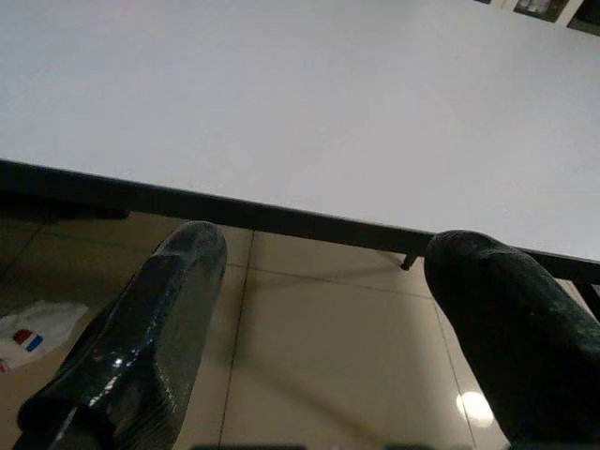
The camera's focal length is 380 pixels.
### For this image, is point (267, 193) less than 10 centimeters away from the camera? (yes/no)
No.

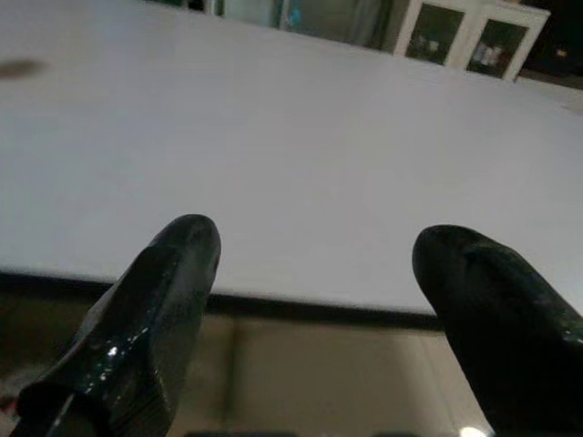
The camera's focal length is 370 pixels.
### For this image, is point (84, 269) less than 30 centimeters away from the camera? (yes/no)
Yes.

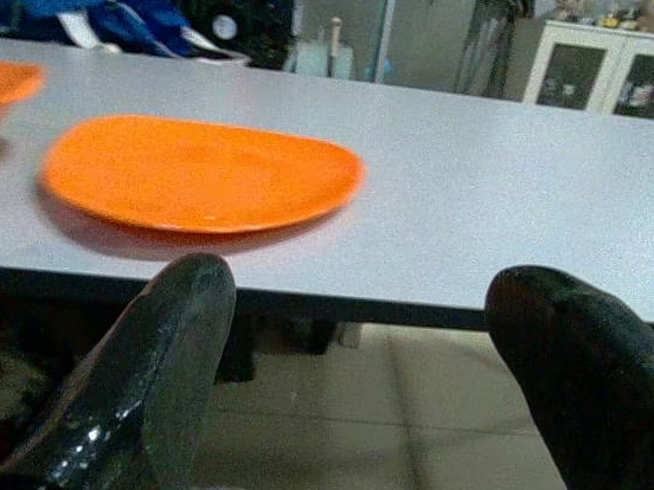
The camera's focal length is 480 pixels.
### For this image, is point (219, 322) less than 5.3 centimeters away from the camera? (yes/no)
No.

